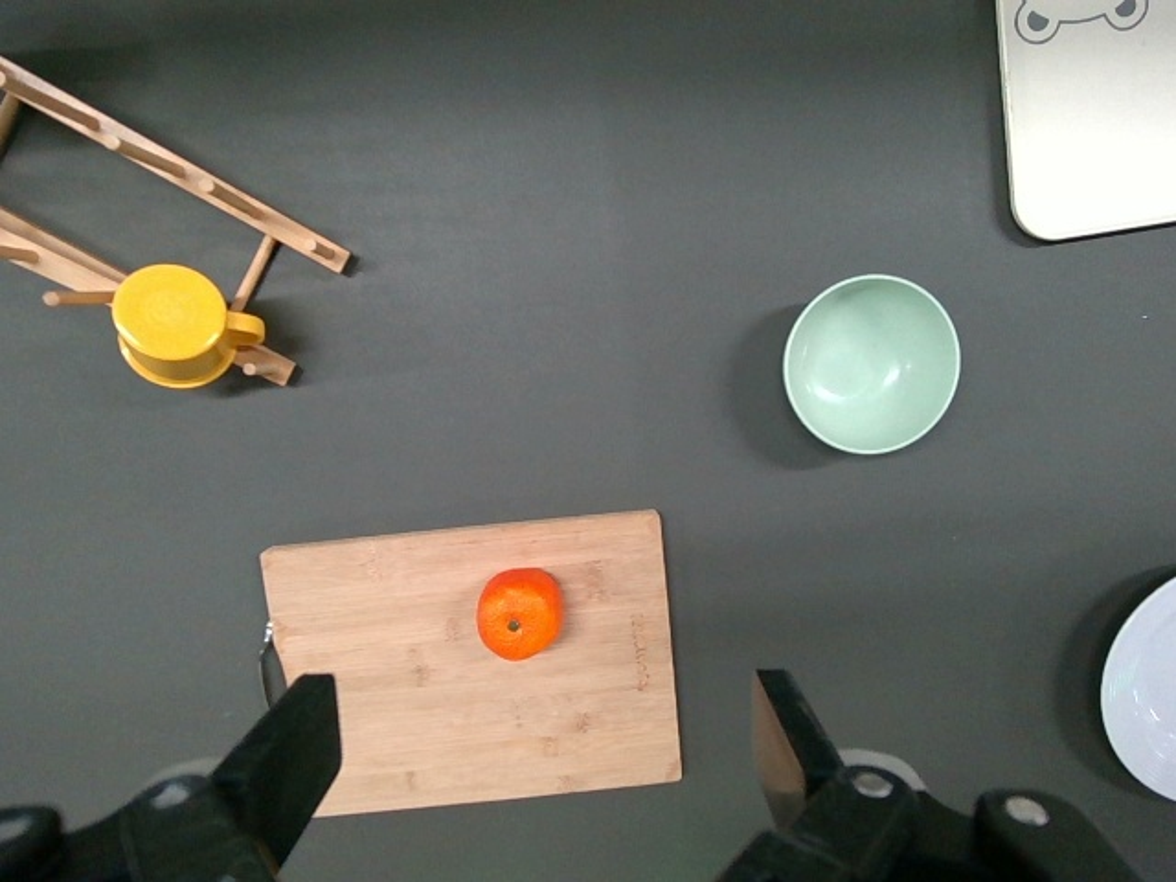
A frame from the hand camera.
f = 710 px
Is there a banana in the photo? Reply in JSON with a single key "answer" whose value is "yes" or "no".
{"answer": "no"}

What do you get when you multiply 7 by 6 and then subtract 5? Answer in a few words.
Thirty-seven.

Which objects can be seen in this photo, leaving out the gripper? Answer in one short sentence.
There is a wooden rack, a yellow mug, a green bowl, a cutting board, an orange fruit, a white round dish and part of a pale flat object with rounded corners.

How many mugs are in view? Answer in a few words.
Just one mug.

What does the orange at (522, 612) measure across? Measure in cm.
6.6

